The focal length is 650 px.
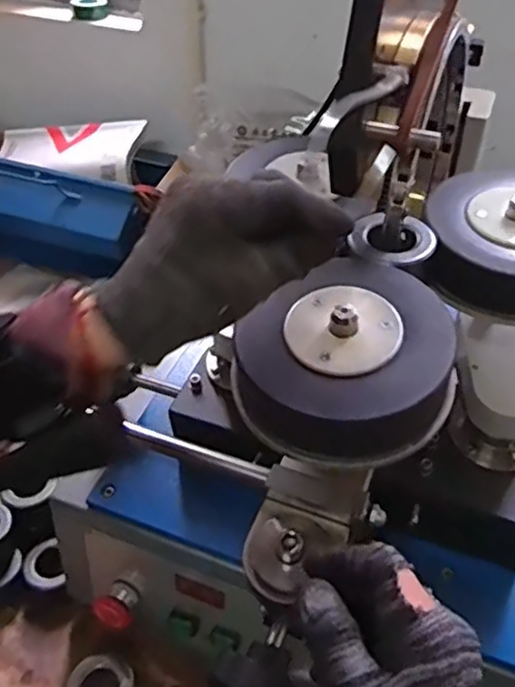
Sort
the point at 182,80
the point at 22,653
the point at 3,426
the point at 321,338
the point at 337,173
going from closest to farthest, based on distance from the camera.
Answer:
1. the point at 3,426
2. the point at 321,338
3. the point at 337,173
4. the point at 22,653
5. the point at 182,80

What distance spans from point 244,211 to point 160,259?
4.7cm

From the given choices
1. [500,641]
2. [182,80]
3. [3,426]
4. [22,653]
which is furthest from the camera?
[182,80]

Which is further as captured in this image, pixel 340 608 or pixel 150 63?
pixel 150 63

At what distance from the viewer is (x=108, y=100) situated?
3.698 feet

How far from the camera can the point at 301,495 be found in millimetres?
440

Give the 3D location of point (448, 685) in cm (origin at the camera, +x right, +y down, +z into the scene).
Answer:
(8.2, 14.6, 28.5)

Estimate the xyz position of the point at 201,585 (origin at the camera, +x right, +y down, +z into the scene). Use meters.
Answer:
(-0.048, 0.209, 0.580)

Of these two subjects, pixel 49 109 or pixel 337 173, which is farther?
pixel 49 109

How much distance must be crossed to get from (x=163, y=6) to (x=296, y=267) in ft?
2.86

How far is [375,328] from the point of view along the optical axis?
0.39 meters

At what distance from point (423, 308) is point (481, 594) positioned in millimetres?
251

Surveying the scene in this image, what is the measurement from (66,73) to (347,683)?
44.83 inches

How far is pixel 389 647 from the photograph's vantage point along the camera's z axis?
0.30m

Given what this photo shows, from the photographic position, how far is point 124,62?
110.2 centimetres

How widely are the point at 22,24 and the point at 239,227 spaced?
3.609 feet

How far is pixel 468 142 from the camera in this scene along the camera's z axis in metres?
0.63

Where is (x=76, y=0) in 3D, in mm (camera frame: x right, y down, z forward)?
(-316, -599, 1118)

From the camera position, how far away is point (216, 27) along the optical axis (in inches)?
49.83

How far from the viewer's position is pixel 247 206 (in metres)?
0.31

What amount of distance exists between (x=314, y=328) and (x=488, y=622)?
10.88 inches

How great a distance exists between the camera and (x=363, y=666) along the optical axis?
29.8 cm

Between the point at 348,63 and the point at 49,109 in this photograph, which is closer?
the point at 348,63
